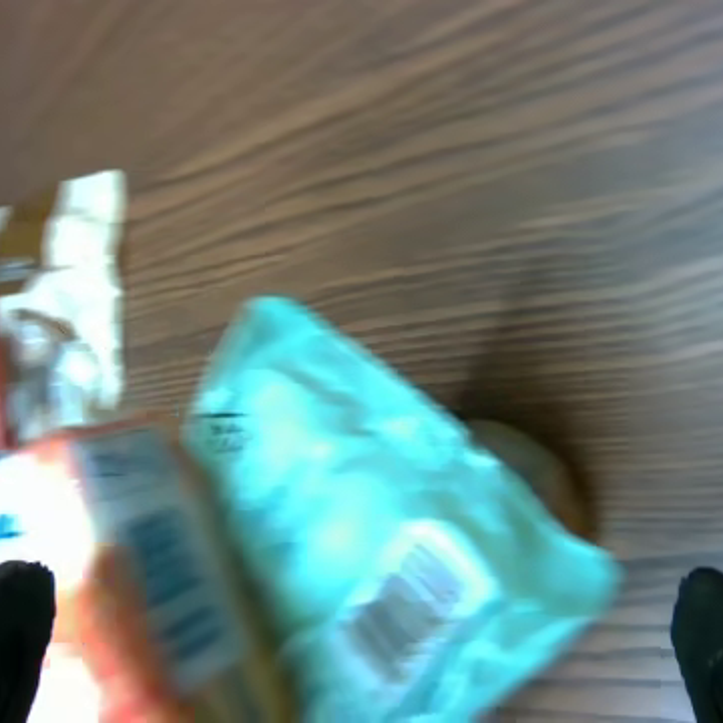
1. Hey, how wide's the barcode at (x=400, y=621)? Roughly is fine.
1 cm
2. what's the real distance the barcode at (x=400, y=621) to the teal packet at (x=432, y=585)
Roughly is fine.
1 cm
3. How much distance separates the camera from the teal packet at (x=432, y=585)? Roughly is fine.
10 cm
